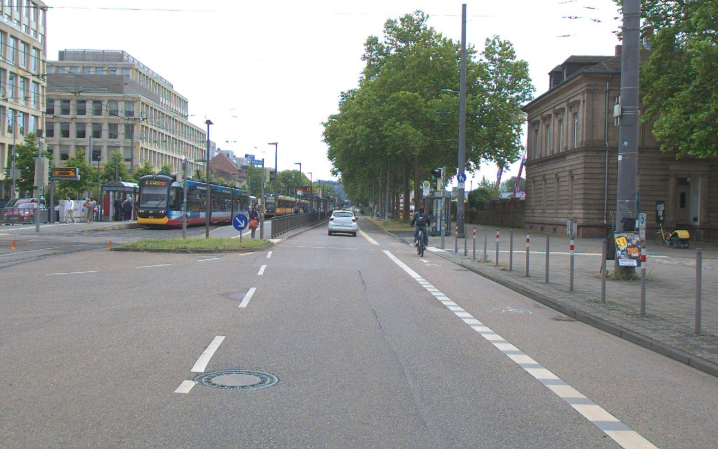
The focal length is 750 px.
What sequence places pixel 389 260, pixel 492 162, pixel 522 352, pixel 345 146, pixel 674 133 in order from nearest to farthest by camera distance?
1. pixel 522 352
2. pixel 389 260
3. pixel 674 133
4. pixel 345 146
5. pixel 492 162

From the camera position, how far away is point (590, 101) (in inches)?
1827

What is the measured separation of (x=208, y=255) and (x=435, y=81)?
141 ft

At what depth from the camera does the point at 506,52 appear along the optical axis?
64.9 meters

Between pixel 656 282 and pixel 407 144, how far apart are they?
41990 mm

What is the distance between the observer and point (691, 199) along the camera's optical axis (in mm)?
47749

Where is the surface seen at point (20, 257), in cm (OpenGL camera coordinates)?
(-972, -91, -2128)

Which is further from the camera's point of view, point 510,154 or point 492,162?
point 492,162

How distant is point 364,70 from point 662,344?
218 feet

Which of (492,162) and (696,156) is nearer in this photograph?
(696,156)

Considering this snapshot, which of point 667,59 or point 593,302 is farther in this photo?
point 667,59

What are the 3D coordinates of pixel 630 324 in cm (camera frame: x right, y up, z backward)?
(402, -140, -1112)

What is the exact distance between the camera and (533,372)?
777cm

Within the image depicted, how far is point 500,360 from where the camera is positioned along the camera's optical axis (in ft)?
27.5

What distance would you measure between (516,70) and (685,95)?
2725cm

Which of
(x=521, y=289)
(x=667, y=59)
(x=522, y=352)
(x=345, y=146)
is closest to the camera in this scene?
(x=522, y=352)

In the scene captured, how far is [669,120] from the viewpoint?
3740cm

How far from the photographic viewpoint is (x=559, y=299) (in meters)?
14.1

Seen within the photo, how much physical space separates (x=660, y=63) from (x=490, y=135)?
25.4 meters

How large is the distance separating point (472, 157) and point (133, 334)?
196 ft

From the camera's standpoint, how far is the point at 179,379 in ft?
22.4

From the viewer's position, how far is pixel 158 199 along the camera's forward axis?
4912 centimetres

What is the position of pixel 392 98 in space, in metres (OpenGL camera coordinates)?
(2.72, 9.86, -61.27)
